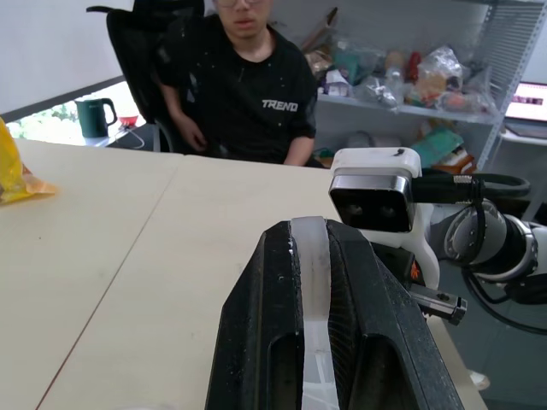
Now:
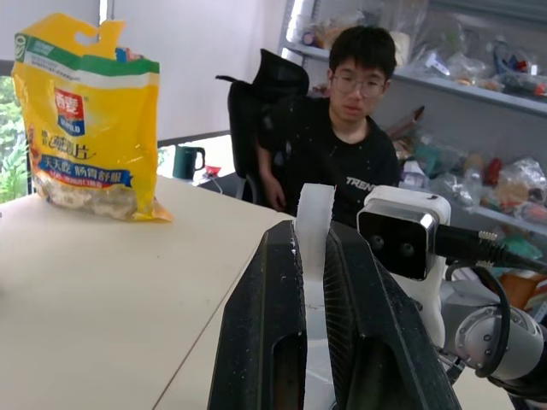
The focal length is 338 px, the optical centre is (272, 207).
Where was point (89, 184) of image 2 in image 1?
out of view
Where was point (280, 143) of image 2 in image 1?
[184, 76]
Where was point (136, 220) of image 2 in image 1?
[9, 202]
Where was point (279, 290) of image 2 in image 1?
on the gripper
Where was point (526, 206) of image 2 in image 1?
[445, 96]
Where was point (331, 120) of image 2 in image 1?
[229, 39]
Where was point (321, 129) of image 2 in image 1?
[223, 52]
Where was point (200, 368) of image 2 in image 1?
[93, 350]
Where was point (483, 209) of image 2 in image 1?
[407, 107]
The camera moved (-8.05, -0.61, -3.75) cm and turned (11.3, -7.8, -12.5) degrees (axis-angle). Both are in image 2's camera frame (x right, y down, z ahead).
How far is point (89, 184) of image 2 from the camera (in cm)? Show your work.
In image 1: out of view, so can't triangulate
Depth by eye ≈ 49.5 cm
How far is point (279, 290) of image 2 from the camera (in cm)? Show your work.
In image 1: it moves with the camera, so can't triangulate
Depth by eye ≈ 6.6 cm
